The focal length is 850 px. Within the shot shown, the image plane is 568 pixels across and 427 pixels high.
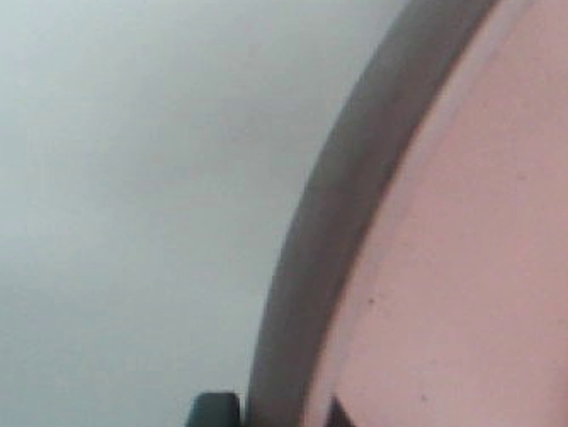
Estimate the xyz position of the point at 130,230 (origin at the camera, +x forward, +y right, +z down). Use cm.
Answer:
(22.1, -4.0, 0.4)

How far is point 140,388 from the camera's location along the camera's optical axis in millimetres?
245

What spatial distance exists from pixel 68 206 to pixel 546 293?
121 millimetres

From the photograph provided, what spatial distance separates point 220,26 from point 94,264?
2.71 inches

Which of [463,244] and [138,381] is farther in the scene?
[138,381]

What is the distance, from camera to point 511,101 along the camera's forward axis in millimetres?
115

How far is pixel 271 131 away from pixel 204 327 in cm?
6.1

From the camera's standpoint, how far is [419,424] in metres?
0.13

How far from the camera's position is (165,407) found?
0.25 meters

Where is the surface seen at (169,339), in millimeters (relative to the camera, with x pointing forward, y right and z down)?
(242, -33, 36)

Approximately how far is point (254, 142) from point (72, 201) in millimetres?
52

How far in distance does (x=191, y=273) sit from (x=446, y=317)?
124mm

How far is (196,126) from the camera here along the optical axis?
0.715 feet

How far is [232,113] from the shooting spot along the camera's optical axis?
0.727 feet

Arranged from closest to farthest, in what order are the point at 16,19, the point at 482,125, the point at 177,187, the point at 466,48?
1. the point at 466,48
2. the point at 482,125
3. the point at 16,19
4. the point at 177,187

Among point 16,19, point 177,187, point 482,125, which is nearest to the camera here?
point 482,125

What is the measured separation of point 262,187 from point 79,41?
6.8 cm

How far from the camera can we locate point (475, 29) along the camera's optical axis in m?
0.08

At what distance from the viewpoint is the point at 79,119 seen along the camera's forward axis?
20.1cm

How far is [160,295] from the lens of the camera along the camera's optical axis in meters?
0.23

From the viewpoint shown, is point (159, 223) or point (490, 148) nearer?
point (490, 148)

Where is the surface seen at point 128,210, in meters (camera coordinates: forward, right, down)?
(0.218, -0.040, -0.001)

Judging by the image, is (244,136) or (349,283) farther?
(244,136)
